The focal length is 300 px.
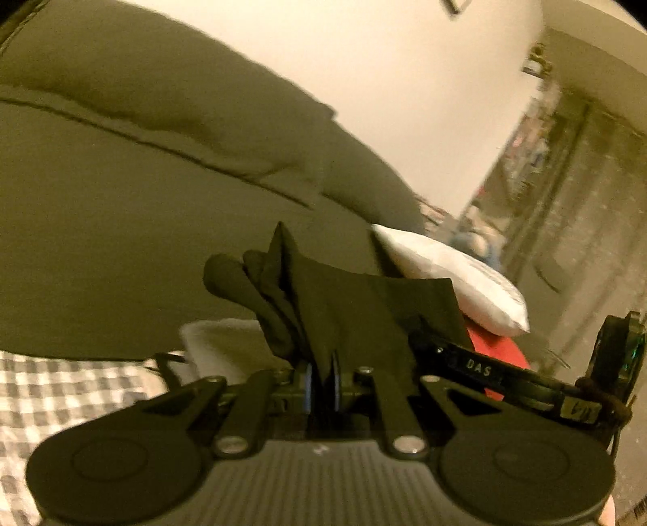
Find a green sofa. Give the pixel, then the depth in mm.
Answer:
(121, 202), 303 mm

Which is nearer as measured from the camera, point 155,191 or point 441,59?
point 155,191

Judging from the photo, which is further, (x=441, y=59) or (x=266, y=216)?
(x=441, y=59)

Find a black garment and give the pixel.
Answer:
(344,308)

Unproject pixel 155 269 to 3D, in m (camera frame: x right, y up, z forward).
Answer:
(-0.209, 0.021, 0.345)

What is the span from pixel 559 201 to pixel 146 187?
95.49 inches

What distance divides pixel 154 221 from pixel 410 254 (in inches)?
20.66

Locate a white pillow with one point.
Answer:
[456,278]

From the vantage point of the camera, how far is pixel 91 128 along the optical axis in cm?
25.9

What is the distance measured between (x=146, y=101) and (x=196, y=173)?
0.431 feet

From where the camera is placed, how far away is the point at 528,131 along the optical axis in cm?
119.1

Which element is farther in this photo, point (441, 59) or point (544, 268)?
point (544, 268)

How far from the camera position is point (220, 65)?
0.351 metres

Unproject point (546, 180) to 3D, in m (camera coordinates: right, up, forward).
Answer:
(1.603, 0.741, 1.600)

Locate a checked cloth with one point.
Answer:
(61, 397)

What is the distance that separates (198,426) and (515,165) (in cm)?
179.6

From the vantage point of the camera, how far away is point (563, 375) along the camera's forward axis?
147.5 centimetres

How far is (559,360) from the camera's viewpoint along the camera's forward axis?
1468mm

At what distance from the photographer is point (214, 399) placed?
8.1cm

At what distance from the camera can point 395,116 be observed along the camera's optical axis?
89.0 cm

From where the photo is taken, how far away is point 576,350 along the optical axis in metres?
1.445
